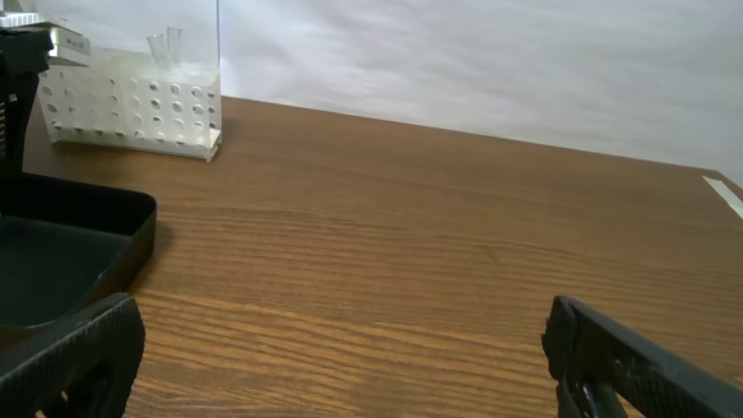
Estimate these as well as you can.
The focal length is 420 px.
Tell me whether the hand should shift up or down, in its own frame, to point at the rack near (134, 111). down
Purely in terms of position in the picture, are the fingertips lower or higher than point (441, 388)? higher
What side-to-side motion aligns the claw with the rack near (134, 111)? left 229 mm
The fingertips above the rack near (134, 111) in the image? no
